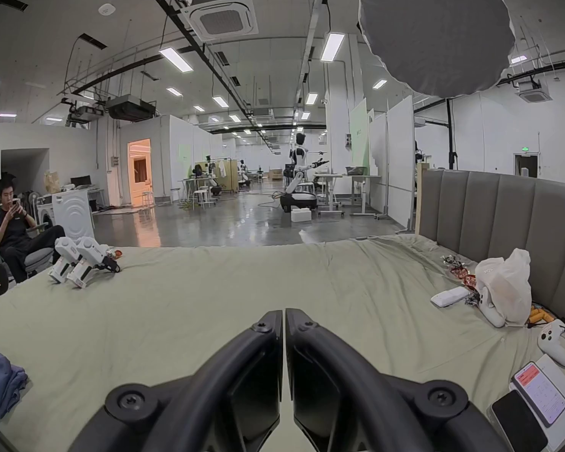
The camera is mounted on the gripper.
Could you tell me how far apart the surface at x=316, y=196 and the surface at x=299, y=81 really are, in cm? 437.6 centimetres
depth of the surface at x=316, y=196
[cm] 426.6 centimetres
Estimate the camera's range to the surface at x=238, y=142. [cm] 673.8 centimetres
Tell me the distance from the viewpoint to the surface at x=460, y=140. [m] 5.239 metres
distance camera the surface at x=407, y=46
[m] 0.709 metres
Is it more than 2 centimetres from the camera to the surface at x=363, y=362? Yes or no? yes
